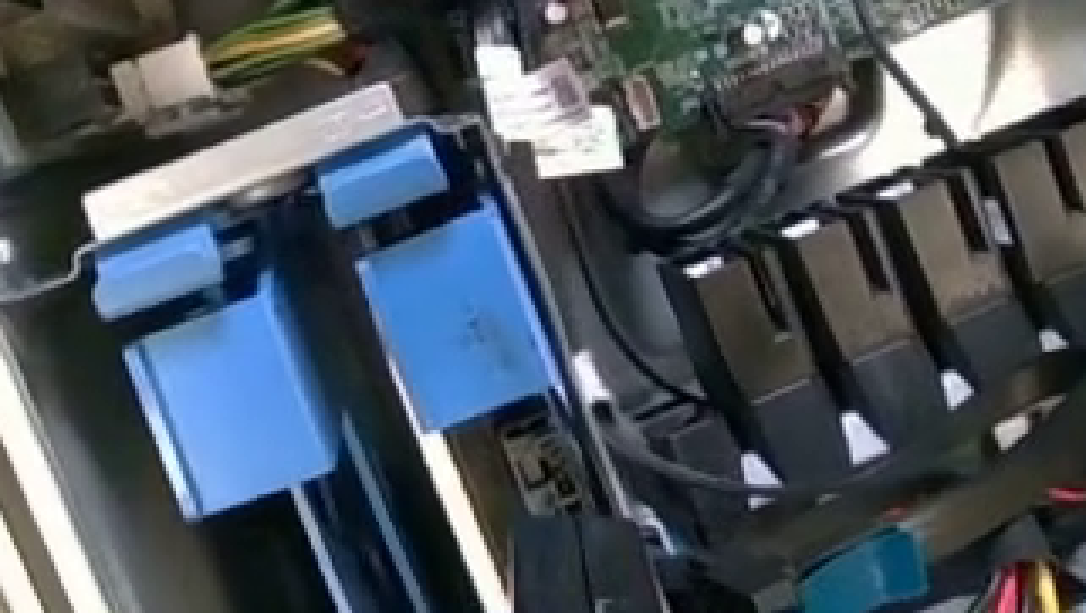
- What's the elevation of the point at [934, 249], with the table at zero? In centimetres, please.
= 9.0
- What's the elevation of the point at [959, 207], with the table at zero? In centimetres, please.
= 8.8
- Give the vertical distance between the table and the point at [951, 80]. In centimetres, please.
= 0.0
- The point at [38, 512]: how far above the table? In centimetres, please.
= 17.1
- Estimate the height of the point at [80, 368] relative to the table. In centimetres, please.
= 15.5
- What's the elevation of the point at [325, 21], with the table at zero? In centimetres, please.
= 8.6
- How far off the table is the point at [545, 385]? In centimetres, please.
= 15.5
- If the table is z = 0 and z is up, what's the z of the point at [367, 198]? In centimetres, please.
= 16.0
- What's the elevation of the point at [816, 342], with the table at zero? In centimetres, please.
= 8.9
